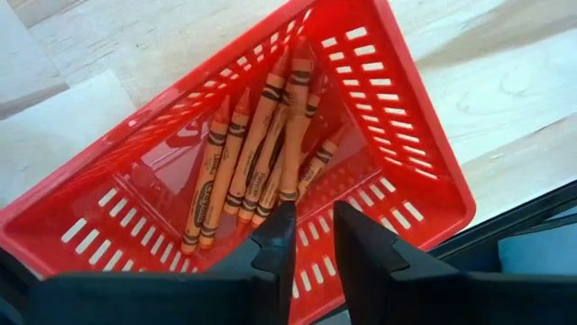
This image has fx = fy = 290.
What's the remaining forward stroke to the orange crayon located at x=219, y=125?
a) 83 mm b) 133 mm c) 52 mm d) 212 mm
c
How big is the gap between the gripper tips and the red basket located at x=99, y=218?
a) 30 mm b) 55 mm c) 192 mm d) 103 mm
d
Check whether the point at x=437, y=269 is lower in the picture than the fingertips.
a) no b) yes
b
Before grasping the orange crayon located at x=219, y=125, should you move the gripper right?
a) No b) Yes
a
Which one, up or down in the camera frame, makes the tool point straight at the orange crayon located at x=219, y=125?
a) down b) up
b
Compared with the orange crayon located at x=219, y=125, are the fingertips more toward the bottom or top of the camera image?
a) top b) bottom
b
